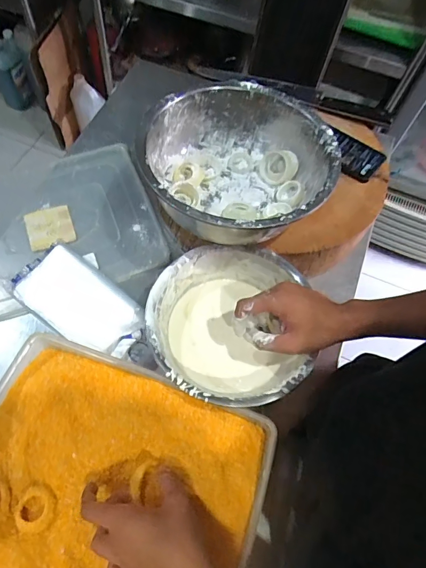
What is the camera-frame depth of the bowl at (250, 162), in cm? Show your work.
Edges: (137, 162), (341, 162)
Physical size across the line of sight ≈ 30.9 cm
Apparent size = 341 − 137 = 204 px
Focal length ≈ 390 px
Distance from the camera = focal length × physical size / apparent size = 390 × 30.9 / 204 = 59.1 cm
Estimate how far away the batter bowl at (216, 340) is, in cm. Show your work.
Edges: (154, 354), (316, 355)
Physical size across the line of sight ≈ 23.9 cm
Apparent size = √((316 − 154)² + (355 − 354)²) = 162 px
Distance from the camera = focal length × physical size / apparent size = 390 × 23.9 / 162 = 57.5 cm
